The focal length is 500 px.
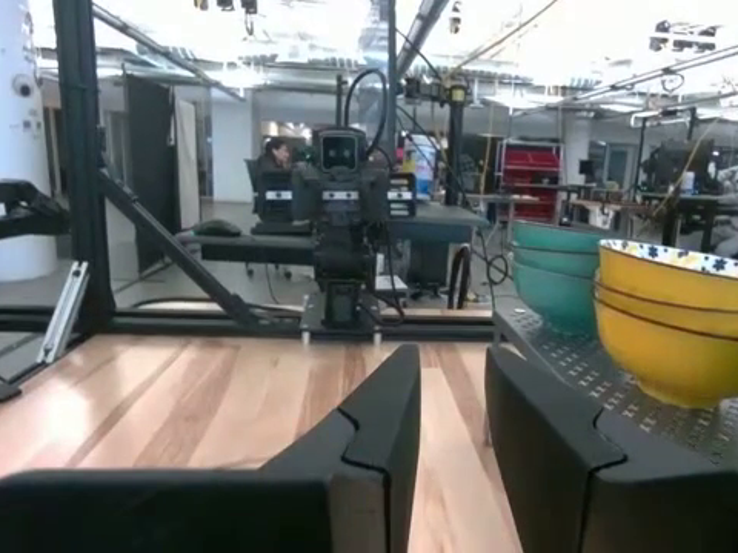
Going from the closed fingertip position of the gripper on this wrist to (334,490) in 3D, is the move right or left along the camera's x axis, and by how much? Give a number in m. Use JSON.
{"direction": "left", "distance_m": 0.021}

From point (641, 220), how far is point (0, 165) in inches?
190.20

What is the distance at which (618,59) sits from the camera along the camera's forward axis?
4.608 metres

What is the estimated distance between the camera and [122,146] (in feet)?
13.077

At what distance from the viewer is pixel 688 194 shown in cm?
424.0

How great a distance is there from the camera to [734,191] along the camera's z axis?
166.95 inches

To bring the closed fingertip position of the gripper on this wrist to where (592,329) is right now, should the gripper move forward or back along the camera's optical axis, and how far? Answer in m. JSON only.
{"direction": "forward", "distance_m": 0.278}

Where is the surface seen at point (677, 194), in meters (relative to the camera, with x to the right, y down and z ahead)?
(2.674, -0.714, 4.129)

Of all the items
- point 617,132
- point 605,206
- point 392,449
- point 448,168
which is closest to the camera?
point 392,449

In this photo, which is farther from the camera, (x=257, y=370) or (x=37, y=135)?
(x=37, y=135)

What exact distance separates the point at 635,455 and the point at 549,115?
5.443 metres

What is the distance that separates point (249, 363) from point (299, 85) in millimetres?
4501

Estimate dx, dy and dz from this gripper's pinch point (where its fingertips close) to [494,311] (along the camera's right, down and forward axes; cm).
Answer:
(10.1, 1.3, 35.9)

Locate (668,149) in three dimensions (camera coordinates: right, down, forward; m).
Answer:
(2.767, -1.174, 4.411)

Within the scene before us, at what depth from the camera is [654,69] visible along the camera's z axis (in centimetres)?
463.2

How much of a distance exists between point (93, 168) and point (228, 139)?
4368 mm

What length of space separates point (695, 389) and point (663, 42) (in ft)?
17.934

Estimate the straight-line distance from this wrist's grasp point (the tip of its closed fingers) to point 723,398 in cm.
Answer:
23.7

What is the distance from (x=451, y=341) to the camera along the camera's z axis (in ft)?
2.537

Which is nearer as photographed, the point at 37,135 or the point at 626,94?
the point at 37,135

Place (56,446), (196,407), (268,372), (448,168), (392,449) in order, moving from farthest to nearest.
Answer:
(448,168) > (268,372) > (196,407) > (56,446) > (392,449)

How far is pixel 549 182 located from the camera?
15.783 feet

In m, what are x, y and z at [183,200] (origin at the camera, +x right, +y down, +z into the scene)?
(-1.630, -0.672, 4.540)

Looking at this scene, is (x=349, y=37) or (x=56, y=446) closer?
(x=56, y=446)

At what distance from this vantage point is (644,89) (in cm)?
471.5

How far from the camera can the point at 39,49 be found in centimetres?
338.3

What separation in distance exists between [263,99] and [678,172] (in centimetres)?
392.5
